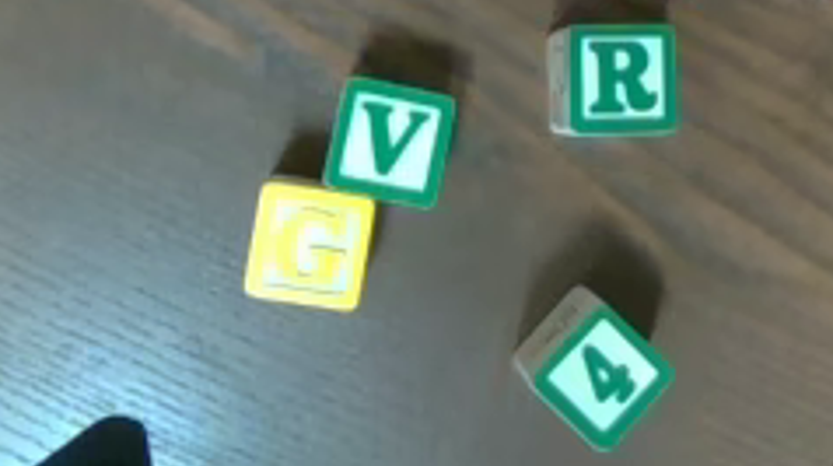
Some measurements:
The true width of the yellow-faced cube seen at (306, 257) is 3.0 cm.
